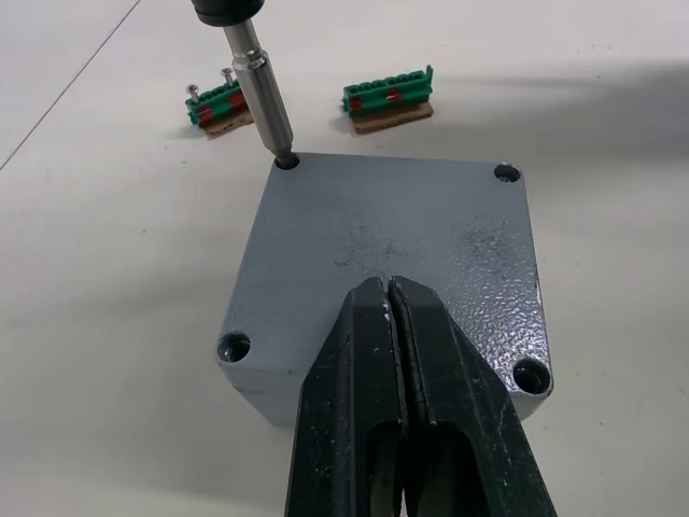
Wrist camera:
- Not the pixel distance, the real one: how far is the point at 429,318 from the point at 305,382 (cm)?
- Approximately 2.7 cm
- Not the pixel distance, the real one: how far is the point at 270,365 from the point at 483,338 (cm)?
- Approximately 4.8 cm
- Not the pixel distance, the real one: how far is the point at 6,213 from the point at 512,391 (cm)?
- Approximately 23.4 cm
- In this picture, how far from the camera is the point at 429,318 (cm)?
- Approximately 7.9 cm
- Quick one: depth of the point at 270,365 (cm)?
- Approximately 9.2 cm
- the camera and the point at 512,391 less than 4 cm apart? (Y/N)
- N
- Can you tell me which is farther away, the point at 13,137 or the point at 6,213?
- The point at 13,137
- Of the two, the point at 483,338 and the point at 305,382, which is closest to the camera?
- The point at 305,382
